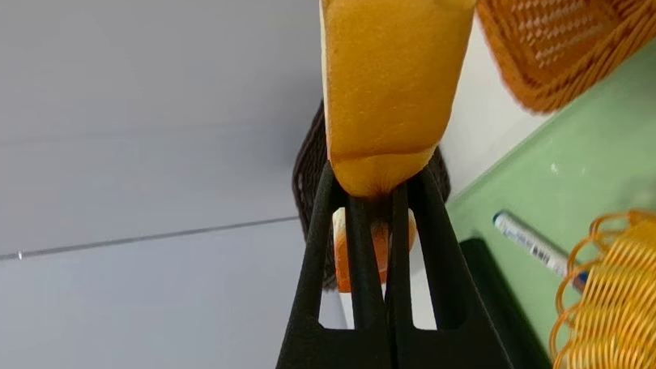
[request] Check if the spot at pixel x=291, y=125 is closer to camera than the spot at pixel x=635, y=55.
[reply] No
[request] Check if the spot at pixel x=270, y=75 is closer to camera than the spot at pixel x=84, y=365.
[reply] Yes
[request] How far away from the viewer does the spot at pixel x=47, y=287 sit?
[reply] Depth: 88.0 cm.
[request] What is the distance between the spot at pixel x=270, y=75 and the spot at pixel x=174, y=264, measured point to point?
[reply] I get 50.9 cm.
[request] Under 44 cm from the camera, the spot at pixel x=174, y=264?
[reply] No
